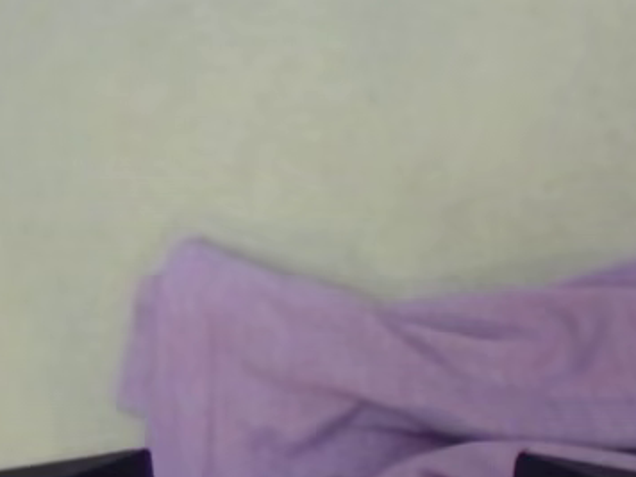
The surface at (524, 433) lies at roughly 19.6 cm from the camera.
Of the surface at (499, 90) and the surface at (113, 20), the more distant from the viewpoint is the surface at (113, 20).
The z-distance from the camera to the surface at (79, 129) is 28.8 cm.
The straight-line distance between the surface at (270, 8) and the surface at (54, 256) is 15.4 cm.
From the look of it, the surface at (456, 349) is 21.1 cm from the camera.
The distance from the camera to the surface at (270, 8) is 27.8 cm.
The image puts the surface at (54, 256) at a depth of 27.1 cm.
